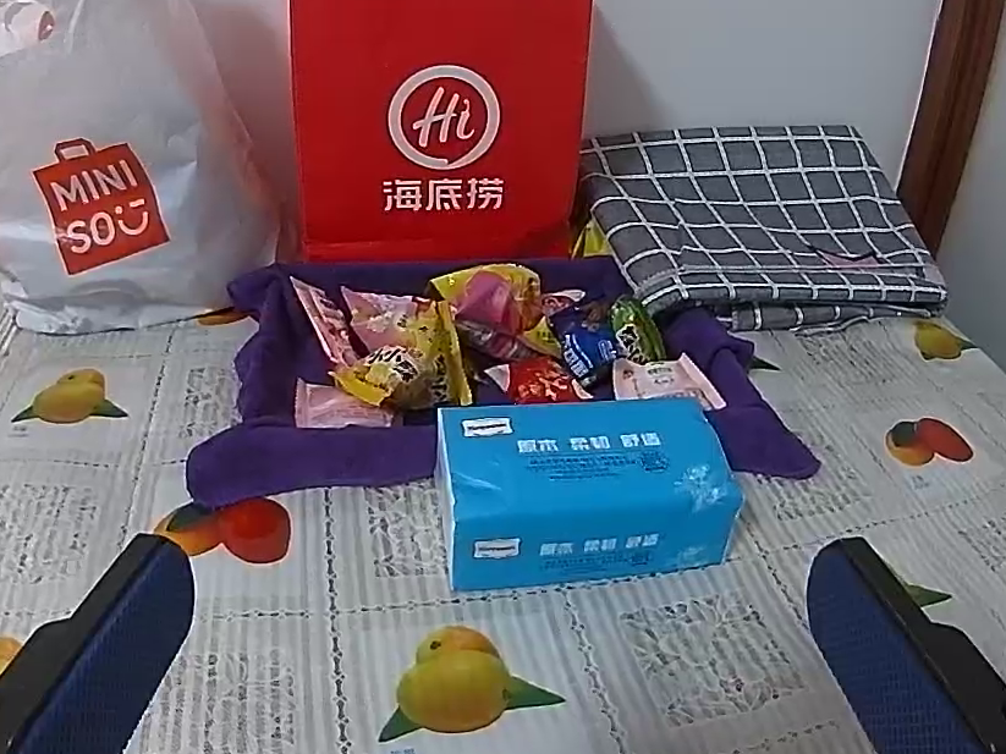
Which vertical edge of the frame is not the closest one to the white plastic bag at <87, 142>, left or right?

Right

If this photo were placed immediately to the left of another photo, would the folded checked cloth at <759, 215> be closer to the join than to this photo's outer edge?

Yes

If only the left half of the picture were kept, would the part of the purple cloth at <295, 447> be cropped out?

No

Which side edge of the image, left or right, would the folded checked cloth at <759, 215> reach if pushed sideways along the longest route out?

Left

